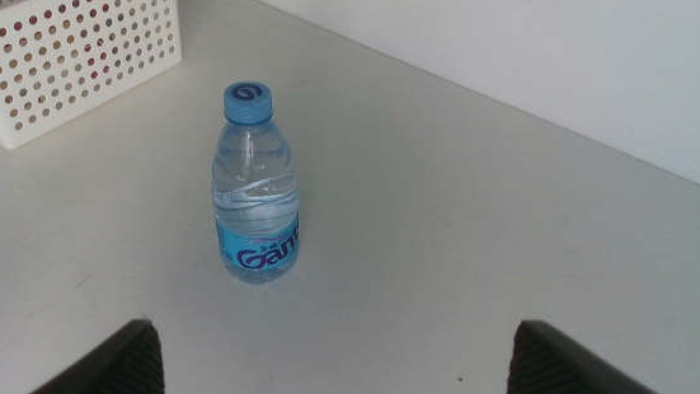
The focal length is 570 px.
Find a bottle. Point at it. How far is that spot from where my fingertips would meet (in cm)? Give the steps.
Where the fingertips would meet: pixel (335, 362), depth ≈ 11.9 cm
Bottle: pixel (255, 193), depth ≈ 39.9 cm
Forward = object depth - fingertip depth = 39.9 - 11.9 = 28.0 cm
Right of the fingertips ≈ -3.8 cm
Down from the fingertips ≈ -4.2 cm
Distance = sqrt(forward^2 + right^2 + down^2) = sqrt(28.0^2 + (-3.8)^2 + (-4.2)^2) = 28.6 cm
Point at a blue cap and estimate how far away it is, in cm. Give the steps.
Location: (248, 95)
Edge pixels: (224, 102), (271, 102)
Apparent span = 271 - 224 = 47 px
Physical span ≈ 3.0 cm
Distance = focal length * physical span / apparent span = 570 * 3.0 / 47 = 36.4 cm
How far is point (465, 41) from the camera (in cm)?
65.4
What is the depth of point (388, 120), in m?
0.647
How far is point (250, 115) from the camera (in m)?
0.365
